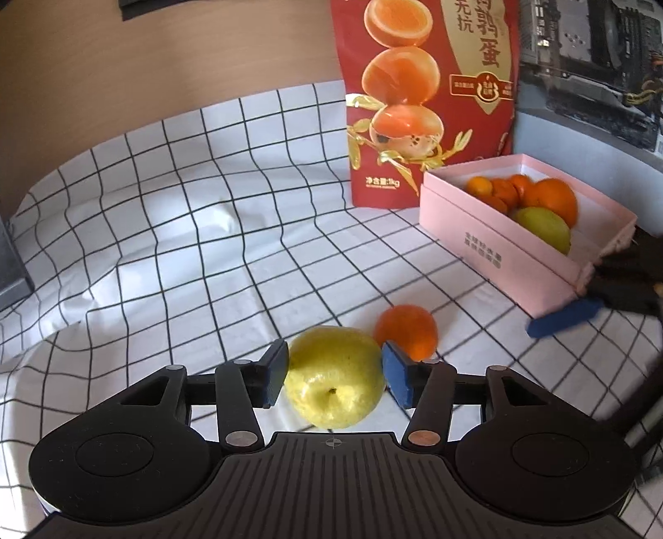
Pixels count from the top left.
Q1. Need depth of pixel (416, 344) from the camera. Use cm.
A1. Maybe 18.7 cm.

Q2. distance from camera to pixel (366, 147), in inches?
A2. The depth is 13.5 in.

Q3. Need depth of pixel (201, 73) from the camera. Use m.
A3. The camera is 0.273 m from pixel (201, 73).

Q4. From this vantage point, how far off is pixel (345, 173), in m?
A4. Close to 0.394 m.

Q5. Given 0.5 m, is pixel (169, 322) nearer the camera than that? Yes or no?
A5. yes

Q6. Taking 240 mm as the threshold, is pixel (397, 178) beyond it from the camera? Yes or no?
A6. yes

